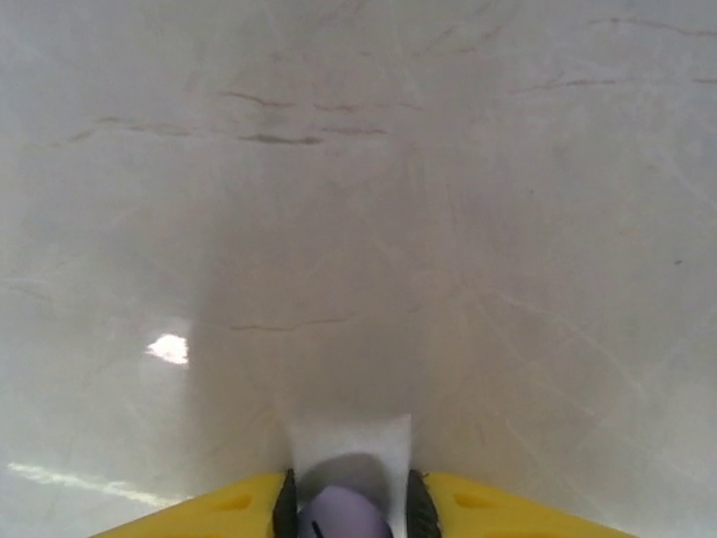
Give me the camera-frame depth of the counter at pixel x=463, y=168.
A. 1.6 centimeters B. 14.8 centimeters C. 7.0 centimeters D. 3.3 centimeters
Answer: C
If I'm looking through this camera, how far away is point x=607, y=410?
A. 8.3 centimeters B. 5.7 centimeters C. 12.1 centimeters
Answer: A
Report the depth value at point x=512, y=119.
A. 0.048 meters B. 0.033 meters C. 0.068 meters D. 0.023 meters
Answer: C
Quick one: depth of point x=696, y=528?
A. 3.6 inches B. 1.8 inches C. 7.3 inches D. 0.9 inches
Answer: A
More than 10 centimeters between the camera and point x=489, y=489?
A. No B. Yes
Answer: A
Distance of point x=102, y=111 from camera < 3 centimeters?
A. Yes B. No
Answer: B
